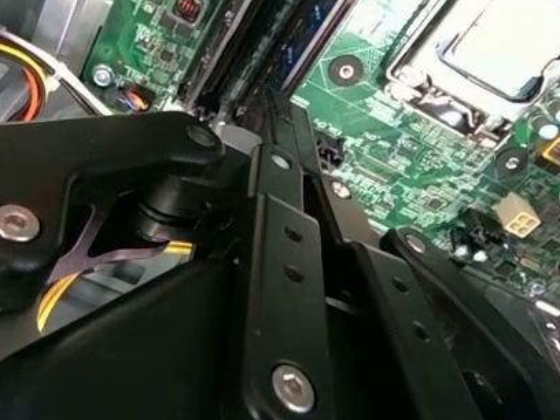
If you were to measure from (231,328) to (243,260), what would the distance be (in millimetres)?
15

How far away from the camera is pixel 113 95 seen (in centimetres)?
18.8

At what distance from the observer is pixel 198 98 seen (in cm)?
17.7

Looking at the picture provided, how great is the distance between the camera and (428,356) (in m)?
0.09

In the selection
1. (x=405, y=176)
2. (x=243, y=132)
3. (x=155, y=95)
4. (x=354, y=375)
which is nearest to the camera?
(x=354, y=375)

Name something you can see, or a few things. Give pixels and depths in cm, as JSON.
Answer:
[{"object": "processor socket", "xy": [519, 35], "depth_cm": 17.4}]

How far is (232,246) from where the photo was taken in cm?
10.0

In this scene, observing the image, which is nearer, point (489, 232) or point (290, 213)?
point (290, 213)

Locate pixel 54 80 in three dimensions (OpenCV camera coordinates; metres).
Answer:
(-0.074, -0.042, 0.170)

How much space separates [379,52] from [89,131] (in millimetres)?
115

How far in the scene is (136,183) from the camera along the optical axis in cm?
10.4

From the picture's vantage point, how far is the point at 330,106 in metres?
0.20

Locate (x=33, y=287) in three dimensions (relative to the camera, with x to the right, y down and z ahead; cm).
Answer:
(-3.4, 1.1, 7.3)

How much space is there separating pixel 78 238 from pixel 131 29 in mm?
103

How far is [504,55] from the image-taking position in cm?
17.8

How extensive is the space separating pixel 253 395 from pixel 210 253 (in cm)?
5.1

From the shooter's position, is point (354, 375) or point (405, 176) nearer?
point (354, 375)

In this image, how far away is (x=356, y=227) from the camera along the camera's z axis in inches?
4.83
